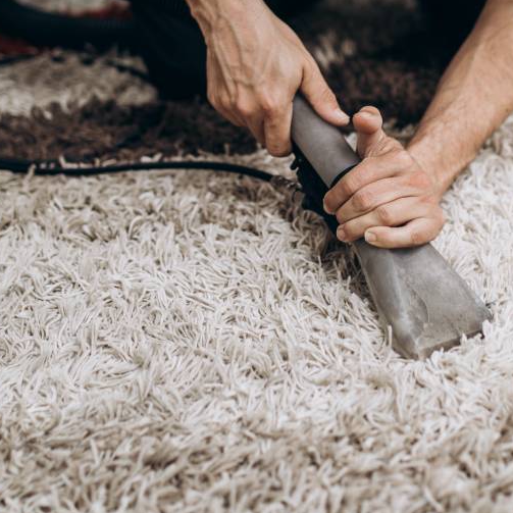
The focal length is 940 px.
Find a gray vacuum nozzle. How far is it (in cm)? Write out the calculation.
Position in the image: (396, 271)
Edge pixels: (295, 98), (452, 346)
Size in pixels = sqrt((452 - 295)**2 + (346 - 98)**2) = 294 px
Physical size ~ 23.0 cm
Distance = focal length * physical size / size in pixels = 940 * 23.0 / 294 = 73.5 cm
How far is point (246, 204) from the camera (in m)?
0.885
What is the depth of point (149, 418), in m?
0.687
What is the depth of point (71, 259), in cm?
83.1
